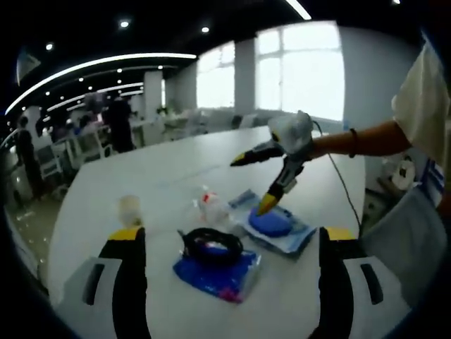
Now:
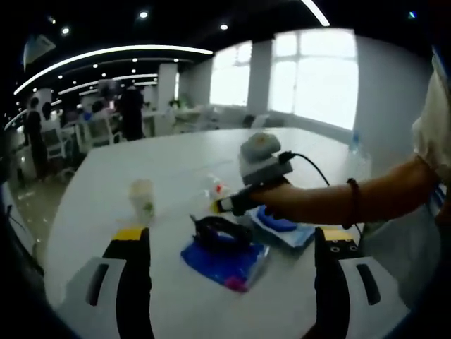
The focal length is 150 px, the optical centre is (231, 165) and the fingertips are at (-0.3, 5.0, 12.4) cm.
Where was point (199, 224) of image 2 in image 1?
[187, 239]
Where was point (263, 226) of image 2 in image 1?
[255, 233]
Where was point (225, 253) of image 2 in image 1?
[217, 265]
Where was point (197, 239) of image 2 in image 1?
[185, 256]
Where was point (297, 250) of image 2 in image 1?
[292, 255]
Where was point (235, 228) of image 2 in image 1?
[226, 237]
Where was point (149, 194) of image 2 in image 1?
[136, 210]
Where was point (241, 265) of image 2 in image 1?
[233, 276]
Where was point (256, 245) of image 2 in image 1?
[248, 254]
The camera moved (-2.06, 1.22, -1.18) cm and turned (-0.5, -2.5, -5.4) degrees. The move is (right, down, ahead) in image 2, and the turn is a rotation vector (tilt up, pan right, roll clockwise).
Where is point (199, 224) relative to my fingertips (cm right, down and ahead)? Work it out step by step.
Same point in image 1: (187, 239)
Lens distortion: too large to triangulate
Estimated depth ~ 23.4 cm
Right of the camera ~ -5.4 cm
Down from the camera ~ 9.8 cm
Offset = (right, down, depth) - fingertips = (-5.4, 9.8, 23.4) - (-0.3, 5.0, 12.4) = (-5.1, 4.8, 11.0) cm
Between the fingers? no
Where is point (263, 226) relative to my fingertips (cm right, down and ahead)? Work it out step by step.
Same point in image 1: (255, 233)
Lens distortion: small
With the camera's turn undone = (255, 233) rotated by (0.5, 2.5, 5.4) degrees = (255, 234)
Parallax in x = 255 - 263 = -8 px, too small to triangulate
Estimated depth ~ 30.1 cm
Right of the camera ~ 7.0 cm
Down from the camera ~ 13.2 cm
Offset = (right, down, depth) - fingertips = (7.0, 13.2, 30.1) - (-0.3, 5.0, 12.4) = (7.3, 8.2, 17.7) cm
Between the fingers? no
